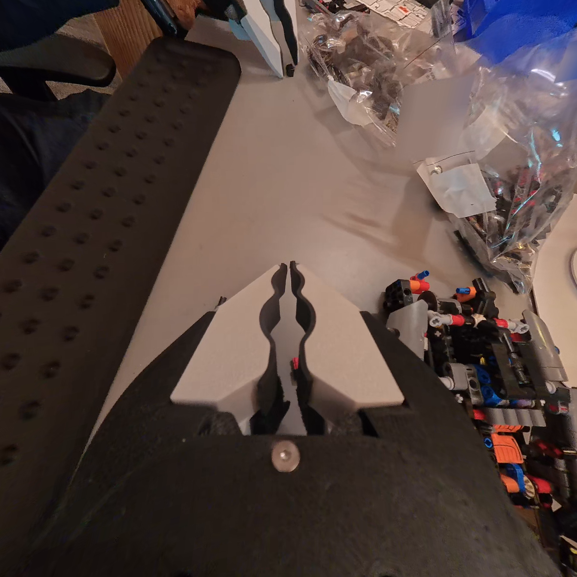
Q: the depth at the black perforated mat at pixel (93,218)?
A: roughly 0.180m
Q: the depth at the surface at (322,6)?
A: roughly 0.334m
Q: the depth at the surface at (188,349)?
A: roughly 0.078m
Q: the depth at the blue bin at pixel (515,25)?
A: roughly 0.311m
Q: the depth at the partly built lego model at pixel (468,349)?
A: roughly 0.160m
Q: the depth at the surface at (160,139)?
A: roughly 0.215m
